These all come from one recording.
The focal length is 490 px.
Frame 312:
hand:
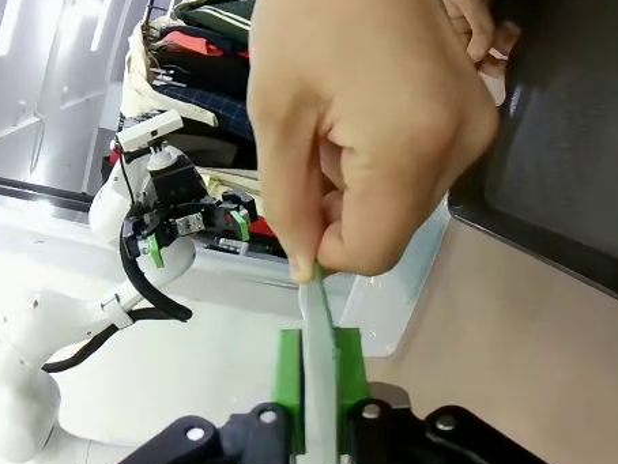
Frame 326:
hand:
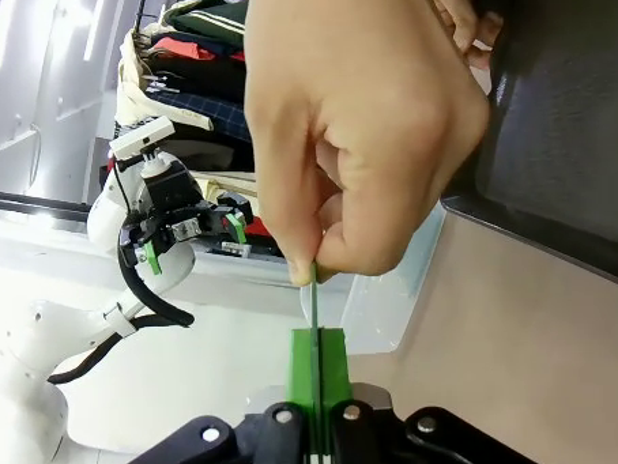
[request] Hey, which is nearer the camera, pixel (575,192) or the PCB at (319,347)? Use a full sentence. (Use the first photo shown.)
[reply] Of pixel (575,192) and the PCB at (319,347), the camera is closer to the PCB at (319,347).
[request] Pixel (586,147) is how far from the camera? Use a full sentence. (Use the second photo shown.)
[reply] Pixel (586,147) has a depth from the camera of 0.291 m.
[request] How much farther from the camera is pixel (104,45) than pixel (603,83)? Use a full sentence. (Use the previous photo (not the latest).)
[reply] Along the optical axis, pixel (104,45) is offset behind pixel (603,83) by 4.677 m.
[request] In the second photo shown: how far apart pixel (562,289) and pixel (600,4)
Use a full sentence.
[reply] distance from pixel (562,289) to pixel (600,4) is roughly 0.232 m
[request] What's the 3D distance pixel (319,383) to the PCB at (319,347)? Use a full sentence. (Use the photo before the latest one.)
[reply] In the real scene, pixel (319,383) and the PCB at (319,347) are separated by 0.013 m, point to point.
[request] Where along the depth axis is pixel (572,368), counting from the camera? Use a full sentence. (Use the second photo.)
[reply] The distance between the lens and pixel (572,368) is 0.350 m.
